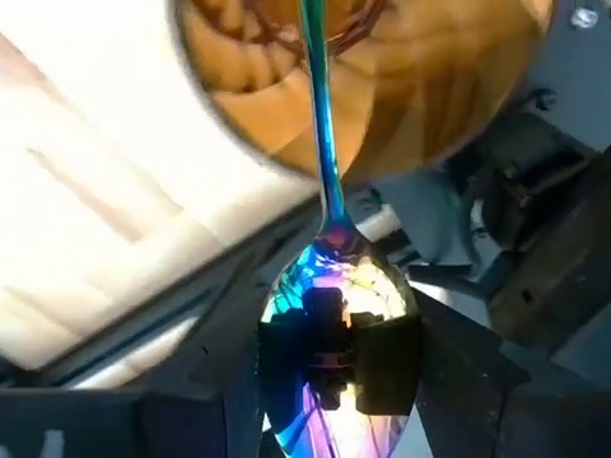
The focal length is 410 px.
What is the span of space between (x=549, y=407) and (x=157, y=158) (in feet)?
0.720

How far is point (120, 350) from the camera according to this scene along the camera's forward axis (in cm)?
29.8

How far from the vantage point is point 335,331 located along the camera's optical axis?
0.081 meters

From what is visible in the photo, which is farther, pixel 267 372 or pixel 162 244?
pixel 162 244

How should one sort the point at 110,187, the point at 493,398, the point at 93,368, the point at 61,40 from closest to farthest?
the point at 493,398 < the point at 61,40 < the point at 110,187 < the point at 93,368

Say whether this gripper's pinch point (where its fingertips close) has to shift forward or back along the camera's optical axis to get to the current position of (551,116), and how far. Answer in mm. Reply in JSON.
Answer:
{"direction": "forward", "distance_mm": 53}

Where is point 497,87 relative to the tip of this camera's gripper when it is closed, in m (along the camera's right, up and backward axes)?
(0.070, 0.078, -0.063)

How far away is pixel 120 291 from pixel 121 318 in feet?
0.089

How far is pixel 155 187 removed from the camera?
240 mm

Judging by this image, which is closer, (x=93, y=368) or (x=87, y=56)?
(x=87, y=56)

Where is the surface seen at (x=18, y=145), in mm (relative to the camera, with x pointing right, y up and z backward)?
(-154, 45, -218)

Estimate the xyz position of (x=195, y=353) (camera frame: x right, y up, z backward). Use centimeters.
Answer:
(-1.8, -2.1, -6.9)

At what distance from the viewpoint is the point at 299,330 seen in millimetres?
82

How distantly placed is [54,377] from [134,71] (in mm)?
249

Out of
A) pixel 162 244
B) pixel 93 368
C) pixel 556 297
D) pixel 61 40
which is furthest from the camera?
pixel 93 368

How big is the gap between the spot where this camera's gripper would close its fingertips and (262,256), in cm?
13.4

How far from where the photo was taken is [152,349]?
300mm

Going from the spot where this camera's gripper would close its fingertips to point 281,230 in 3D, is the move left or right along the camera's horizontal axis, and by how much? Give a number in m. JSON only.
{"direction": "left", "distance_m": 0.024}

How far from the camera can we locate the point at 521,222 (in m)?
0.173

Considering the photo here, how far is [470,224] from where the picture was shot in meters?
0.228

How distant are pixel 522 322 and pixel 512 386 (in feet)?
0.256

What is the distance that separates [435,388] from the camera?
84 millimetres

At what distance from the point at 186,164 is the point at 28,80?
0.085 m

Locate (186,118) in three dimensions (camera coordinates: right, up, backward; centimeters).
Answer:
(-6.3, 5.8, -21.8)

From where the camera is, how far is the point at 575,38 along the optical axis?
0.185 metres

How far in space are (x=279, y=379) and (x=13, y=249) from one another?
0.820ft

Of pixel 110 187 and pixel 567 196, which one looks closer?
pixel 567 196
